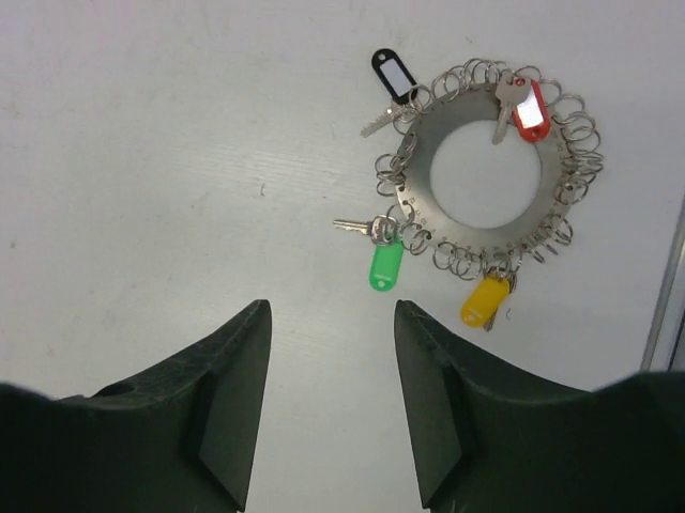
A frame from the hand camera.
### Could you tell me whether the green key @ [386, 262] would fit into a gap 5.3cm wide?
yes

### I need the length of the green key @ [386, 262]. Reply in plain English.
The estimated length of the green key @ [386, 262] is 3.9cm.

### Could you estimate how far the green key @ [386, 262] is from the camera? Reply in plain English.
The camera sees the green key @ [386, 262] at a depth of 35.1cm.

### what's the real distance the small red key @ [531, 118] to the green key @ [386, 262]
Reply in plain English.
The vector from the small red key @ [531, 118] to the green key @ [386, 262] has a length of 15.7cm.

